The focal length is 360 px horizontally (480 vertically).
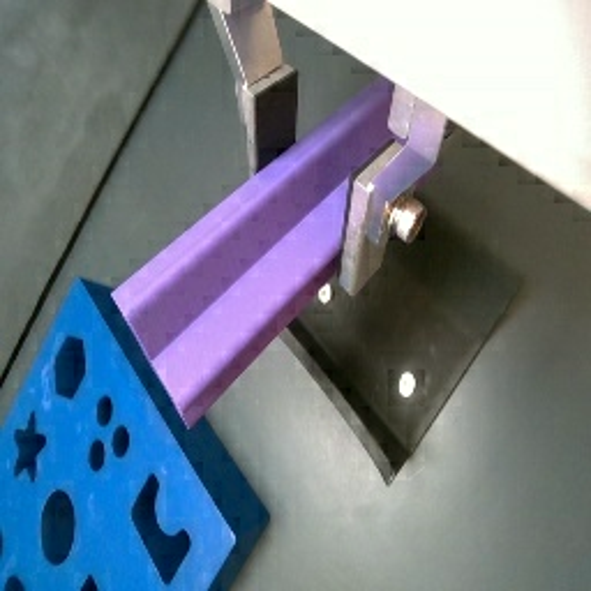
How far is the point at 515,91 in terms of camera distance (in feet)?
0.195

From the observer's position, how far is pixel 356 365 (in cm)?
25.4

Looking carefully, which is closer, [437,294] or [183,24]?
[437,294]

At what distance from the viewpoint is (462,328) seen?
9.06 inches

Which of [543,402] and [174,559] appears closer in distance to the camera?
[543,402]

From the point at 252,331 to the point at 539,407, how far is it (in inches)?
7.50

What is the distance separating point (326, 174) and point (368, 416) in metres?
0.115

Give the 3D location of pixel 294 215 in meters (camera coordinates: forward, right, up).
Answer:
(0.149, 0.002, 0.025)

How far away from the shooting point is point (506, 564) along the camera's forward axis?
8.25 inches

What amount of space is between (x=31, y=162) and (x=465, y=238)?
0.418 metres

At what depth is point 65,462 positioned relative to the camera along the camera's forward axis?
0.297m

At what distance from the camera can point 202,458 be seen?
10.33 inches

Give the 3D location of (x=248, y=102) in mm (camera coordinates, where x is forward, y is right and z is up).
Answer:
(140, -16, 57)

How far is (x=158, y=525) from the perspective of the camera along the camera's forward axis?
275 millimetres

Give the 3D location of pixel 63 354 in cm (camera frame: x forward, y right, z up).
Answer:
(32.5, -20.4, -3.8)

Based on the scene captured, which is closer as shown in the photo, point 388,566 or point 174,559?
point 388,566

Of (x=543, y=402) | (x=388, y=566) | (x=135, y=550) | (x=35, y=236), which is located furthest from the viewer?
(x=35, y=236)

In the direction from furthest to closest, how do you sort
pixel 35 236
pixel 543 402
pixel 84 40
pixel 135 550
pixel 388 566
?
pixel 35 236
pixel 84 40
pixel 135 550
pixel 388 566
pixel 543 402

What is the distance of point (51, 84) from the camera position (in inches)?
14.25

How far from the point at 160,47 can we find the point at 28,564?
0.382m

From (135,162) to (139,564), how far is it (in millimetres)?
291

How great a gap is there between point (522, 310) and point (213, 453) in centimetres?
22.7

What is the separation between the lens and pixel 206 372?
11.5 cm
